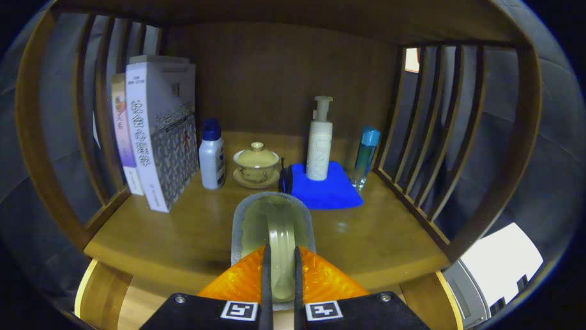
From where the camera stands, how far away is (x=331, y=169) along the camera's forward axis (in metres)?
0.442

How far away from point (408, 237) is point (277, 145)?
0.337m

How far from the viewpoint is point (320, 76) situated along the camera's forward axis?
1.295 ft

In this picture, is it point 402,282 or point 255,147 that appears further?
point 255,147

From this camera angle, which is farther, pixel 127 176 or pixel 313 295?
pixel 127 176

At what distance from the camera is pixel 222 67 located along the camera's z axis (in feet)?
1.192

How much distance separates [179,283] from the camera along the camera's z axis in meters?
0.172

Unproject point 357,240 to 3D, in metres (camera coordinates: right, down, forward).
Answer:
(0.094, 0.124, 0.273)

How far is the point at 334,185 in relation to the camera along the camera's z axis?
0.377 m

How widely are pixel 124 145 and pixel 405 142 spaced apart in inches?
20.12

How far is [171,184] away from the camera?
0.943 feet

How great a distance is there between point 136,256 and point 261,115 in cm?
37.4

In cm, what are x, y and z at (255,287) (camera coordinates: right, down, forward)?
(-1.7, 6.5, 8.0)

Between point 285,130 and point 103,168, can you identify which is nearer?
point 103,168

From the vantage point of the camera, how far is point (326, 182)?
0.389 m

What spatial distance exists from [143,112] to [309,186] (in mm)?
292

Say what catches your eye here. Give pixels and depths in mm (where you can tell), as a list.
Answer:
- pump bottle (319,142): 376 mm
- open drawer (140,305)
- blue cap (211,130): 309 mm
- blue cloth (330,194): 348 mm
- pale translucent roll (276,219)
- blue-capped clear bottle (366,155)

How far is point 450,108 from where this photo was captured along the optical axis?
248 millimetres
